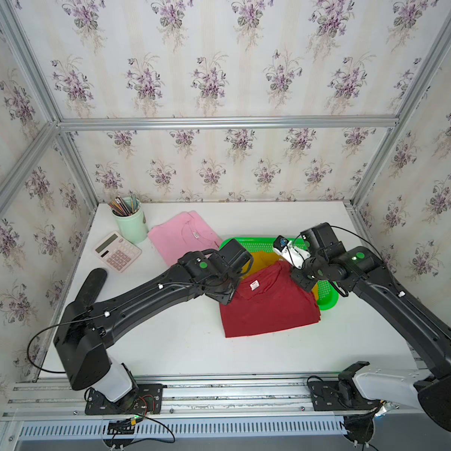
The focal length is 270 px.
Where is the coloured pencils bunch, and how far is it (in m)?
(119, 207), 1.025 m
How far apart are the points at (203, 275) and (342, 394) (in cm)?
50.9
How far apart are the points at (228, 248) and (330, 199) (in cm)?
86.5
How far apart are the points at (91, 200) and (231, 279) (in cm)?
85.0
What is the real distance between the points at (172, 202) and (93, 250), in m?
0.403
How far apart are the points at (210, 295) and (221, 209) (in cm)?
59.1
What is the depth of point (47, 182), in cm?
94.6
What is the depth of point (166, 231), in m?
1.108
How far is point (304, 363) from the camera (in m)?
0.828
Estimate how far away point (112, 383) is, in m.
0.566
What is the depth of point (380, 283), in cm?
48.8
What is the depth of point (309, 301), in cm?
78.1
